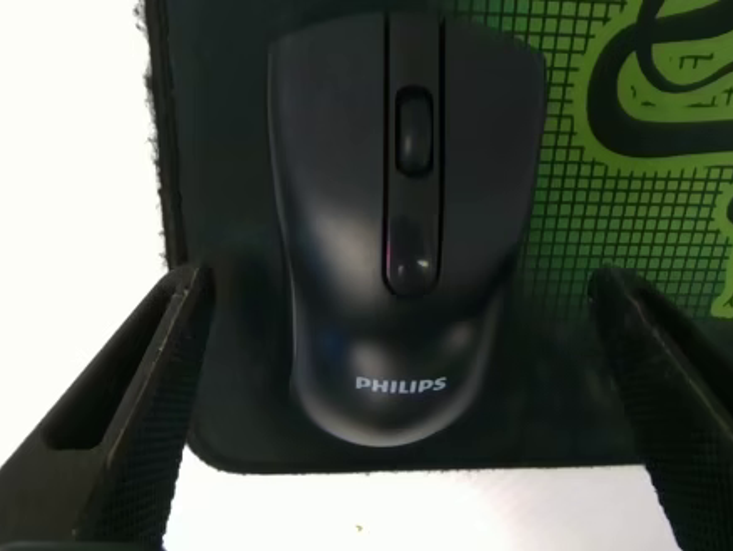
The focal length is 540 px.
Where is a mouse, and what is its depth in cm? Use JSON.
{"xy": [405, 101], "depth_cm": 9.9}
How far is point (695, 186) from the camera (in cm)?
14.4
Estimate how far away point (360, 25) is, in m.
0.098
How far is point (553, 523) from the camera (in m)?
0.186
